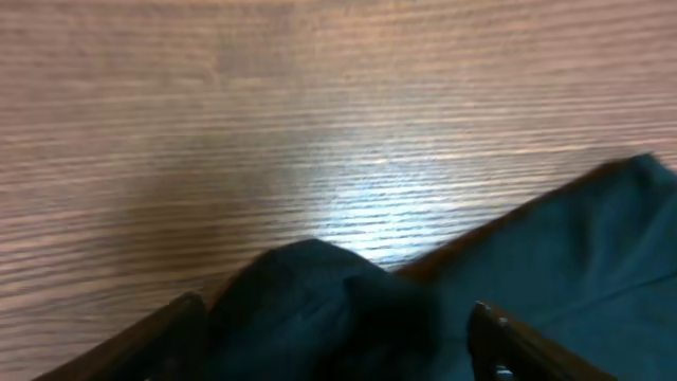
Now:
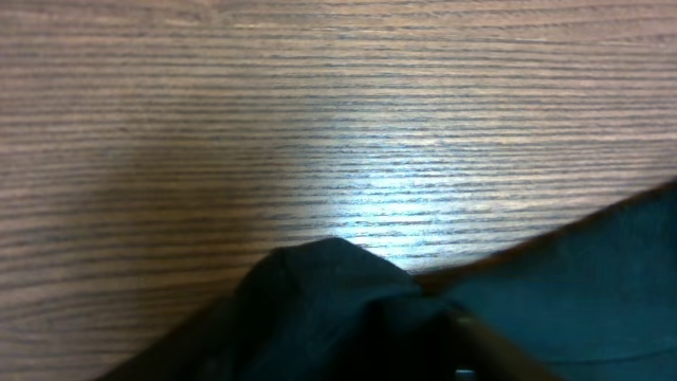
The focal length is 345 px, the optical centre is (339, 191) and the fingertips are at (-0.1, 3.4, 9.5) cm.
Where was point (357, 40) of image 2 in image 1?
[322, 88]
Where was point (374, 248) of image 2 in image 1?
[341, 243]
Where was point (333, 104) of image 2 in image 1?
[306, 136]
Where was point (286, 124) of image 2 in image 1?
[271, 153]
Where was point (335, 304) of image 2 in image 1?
[317, 287]
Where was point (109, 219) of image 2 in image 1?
[142, 230]
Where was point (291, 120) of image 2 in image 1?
[275, 150]
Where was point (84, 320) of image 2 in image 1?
[125, 304]
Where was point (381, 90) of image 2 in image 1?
[342, 124]
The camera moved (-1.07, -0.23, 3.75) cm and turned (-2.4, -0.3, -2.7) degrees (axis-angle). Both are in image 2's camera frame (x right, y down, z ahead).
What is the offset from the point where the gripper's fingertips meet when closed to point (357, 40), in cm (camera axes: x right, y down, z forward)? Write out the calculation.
In image 1: (322, 88)
Lens distortion: small
With the camera's turn undone = (322, 88) rotated by (2.4, 0.3, 2.7) degrees = (329, 71)
Disparity in y = 71 - 40 = 31 px
Pixels from centre = 71 - 191 = -120 px
Depth = (focal length * move down - pixels from centre * move ahead) / disparity = (345 * (-0.23) - (-120) * 3.75) / 31 = (-79.35 - (-450)) / 31 = 370.65 / 31 = 12.0 cm
Right of the camera = (x - centre x) * depth / focal length = (357 - 339) * 12.0 / 345 = 0.6 cm
Down from the camera = (y - centre y) * depth / focal length = (40 - 191) * 12.0 / 345 = -5.3 cm
Offset = (right, down, depth) - fingertips = (0.6, -5.3, 12.0) - (-0.1, 3.4, 9.5) = (0.7, -8.7, 2.5) cm
Between the fingers? no
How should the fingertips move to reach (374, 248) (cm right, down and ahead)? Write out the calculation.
In image 1: (341, 243)
Lens distortion: small
With the camera's turn undone = (341, 243) rotated by (2.4, 0.3, 2.7) degrees = (341, 228)
Disparity in x = 341 - 374 = -33 px
Pixels from centre = 341 - 339 = 2 px
Depth = (focal length * move right - pixels from centre * move ahead) / disparity = (345 * (-1.07) - 2 * 3.75) / (-33) = (-369.15 - 7.5) / (-33) = -376.65 / (-33) = 11.4 cm
Right of the camera = (x - centre x) * depth / focal length = (374 - 339) * 11.4 / 345 = 1.2 cm
Down from the camera = (y - centre y) * depth / focal length = (248 - 191) * 11.4 / 345 = 1.9 cm
Offset = (right, down, depth) - fingertips = (1.2, 1.9, 11.4) - (-0.1, 3.4, 9.5) = (1.3, -1.5, 1.9) cm
Between the fingers? no
